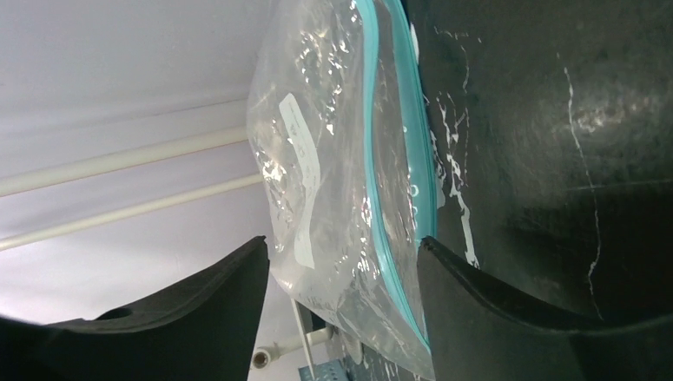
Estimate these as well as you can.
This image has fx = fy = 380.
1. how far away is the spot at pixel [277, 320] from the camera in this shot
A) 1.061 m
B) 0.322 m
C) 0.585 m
A
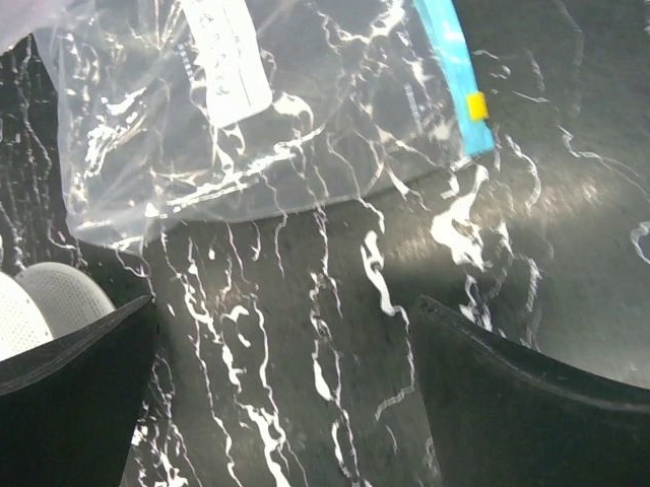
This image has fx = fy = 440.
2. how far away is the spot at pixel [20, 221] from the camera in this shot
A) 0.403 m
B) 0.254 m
A
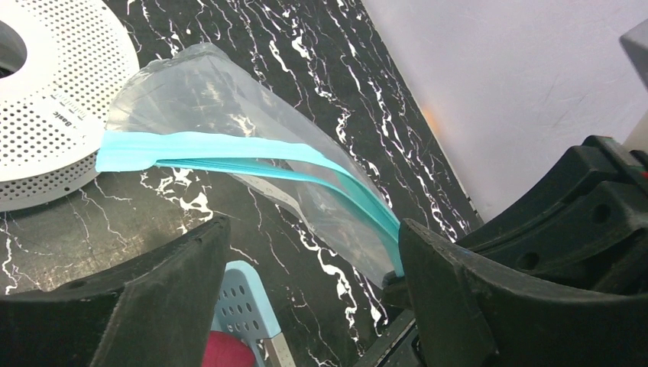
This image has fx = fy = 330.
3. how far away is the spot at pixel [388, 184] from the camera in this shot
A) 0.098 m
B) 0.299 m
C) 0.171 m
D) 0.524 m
D
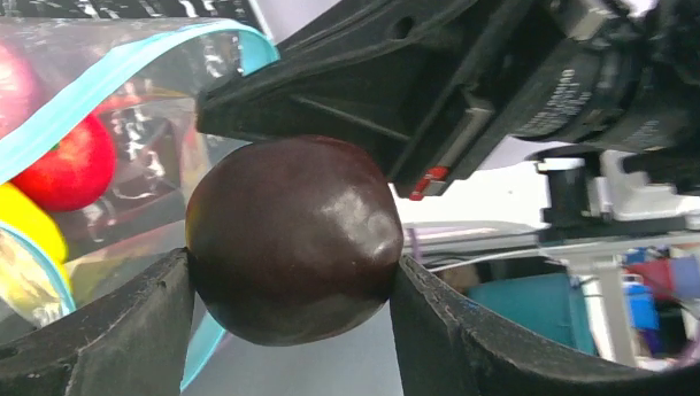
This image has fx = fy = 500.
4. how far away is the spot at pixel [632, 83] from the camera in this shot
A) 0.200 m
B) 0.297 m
A
